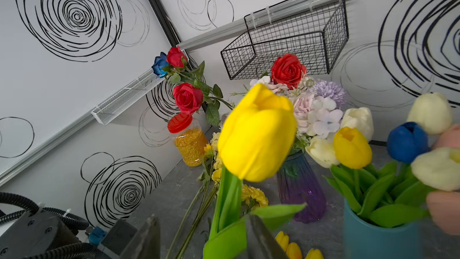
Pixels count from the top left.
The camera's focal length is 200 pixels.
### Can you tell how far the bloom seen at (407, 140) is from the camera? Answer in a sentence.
I'd estimate 20.8 cm.

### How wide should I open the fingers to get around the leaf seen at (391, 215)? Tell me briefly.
Roughly 2.3 cm.

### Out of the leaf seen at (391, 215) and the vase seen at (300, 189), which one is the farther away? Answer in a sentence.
The vase sits farther back.

